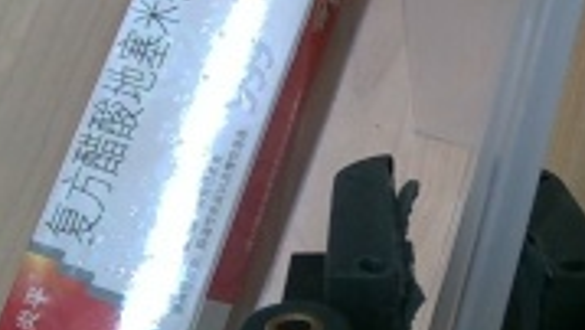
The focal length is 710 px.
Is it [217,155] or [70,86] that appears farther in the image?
[70,86]

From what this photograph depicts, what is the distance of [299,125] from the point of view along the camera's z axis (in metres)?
0.18

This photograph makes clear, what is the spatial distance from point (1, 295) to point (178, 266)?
0.06 meters

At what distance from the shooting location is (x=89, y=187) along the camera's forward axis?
0.529 feet

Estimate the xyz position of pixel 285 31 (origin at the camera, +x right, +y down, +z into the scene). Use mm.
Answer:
(-1, -30, 163)

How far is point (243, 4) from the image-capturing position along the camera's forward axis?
166 millimetres

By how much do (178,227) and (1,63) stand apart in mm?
81

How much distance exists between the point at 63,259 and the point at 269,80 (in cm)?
5.9

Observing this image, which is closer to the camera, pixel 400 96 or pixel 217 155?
pixel 217 155

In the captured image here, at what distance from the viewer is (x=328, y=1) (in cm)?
17.6

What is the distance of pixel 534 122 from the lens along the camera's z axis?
0.08 metres

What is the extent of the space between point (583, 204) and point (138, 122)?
10.6 centimetres

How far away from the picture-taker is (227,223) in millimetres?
154

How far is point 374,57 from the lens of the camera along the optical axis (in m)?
0.18

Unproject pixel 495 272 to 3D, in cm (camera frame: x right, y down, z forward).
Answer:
(2.3, 1.2, 7.8)

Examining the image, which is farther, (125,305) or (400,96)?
(400,96)

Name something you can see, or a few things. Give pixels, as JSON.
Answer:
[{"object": "red carton", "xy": [184, 122]}]

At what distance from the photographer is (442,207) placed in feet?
0.56
